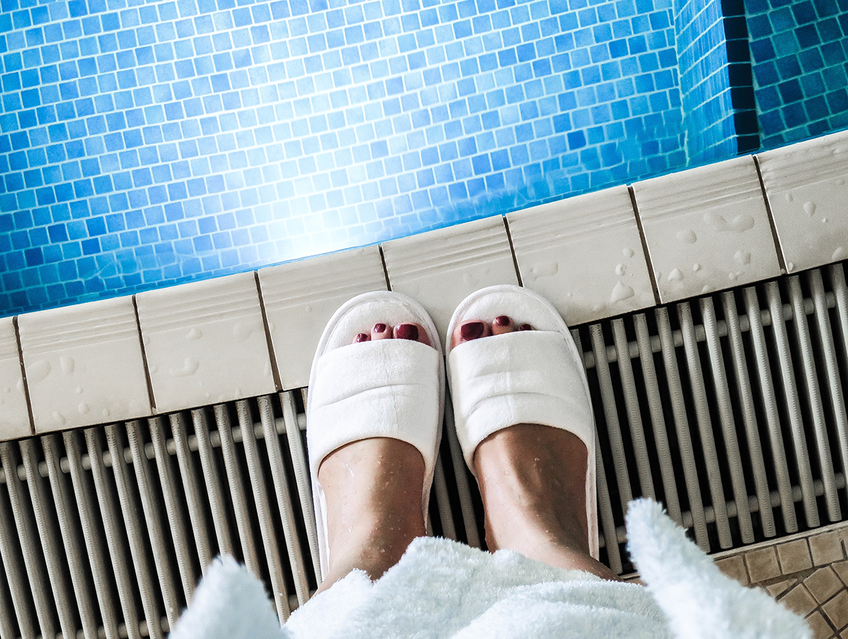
Input: Using depth, how far is the cream tile slab at 707,229 from the terry cloth slipper at 374,388?
Output: 29.2 cm.
Input: From this photo, how wide is the cream tile slab at 707,229?
Output: 10.5 cm.
Input: Does a 20 cm opening suffice to grasp the slipper strap at 518,387 across its width?
Output: Yes.
